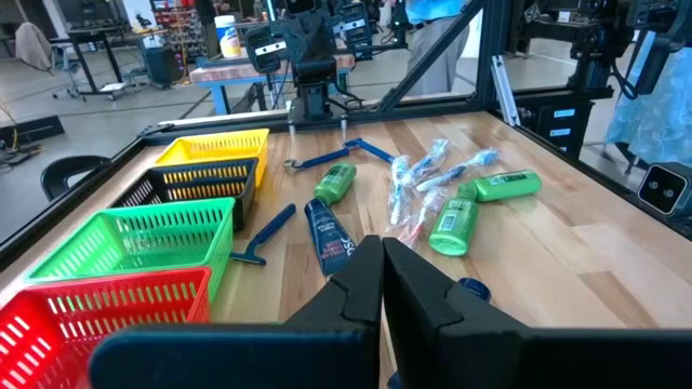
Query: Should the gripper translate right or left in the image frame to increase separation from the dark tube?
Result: right
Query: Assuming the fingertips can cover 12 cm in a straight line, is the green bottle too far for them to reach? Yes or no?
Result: yes
